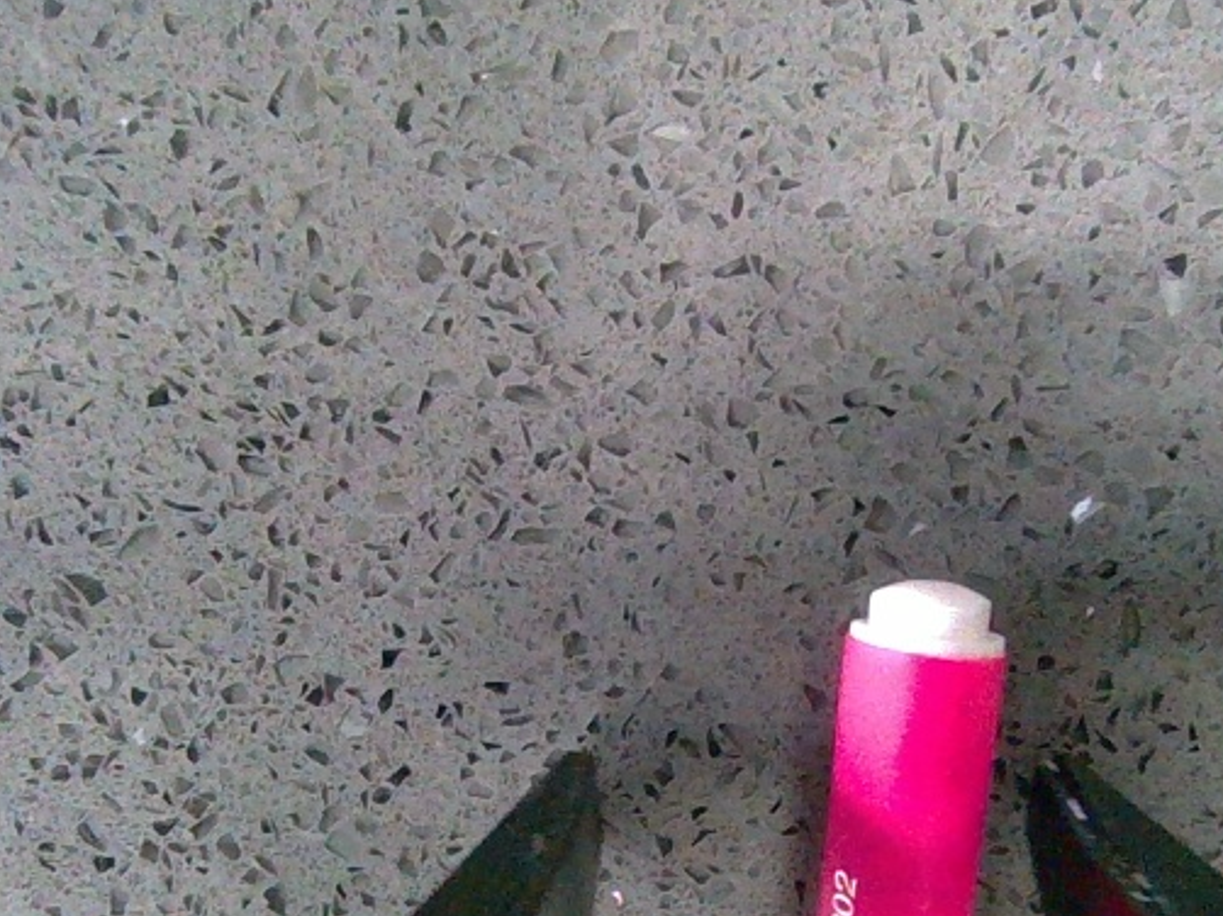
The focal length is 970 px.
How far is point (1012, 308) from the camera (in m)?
0.097
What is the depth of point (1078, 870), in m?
0.087
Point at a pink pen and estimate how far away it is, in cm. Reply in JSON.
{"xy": [922, 676], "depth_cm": 8.8}
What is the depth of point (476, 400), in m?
0.100
